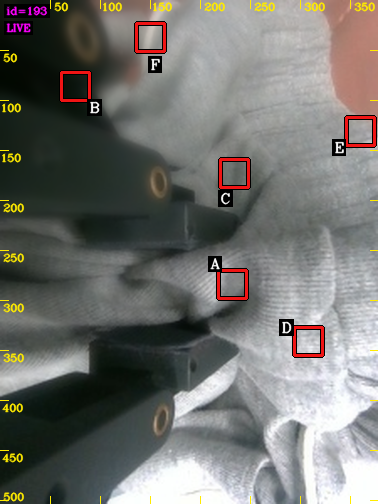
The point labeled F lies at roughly 11 centimeters from the camera.
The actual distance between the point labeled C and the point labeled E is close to 4 centimeters.
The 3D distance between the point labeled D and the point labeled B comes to 7 centimeters.
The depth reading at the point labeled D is 8 centimeters.
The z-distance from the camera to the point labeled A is 8 centimeters.
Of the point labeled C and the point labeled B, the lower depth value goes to the point labeled B.
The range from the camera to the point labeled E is 11 centimeters.
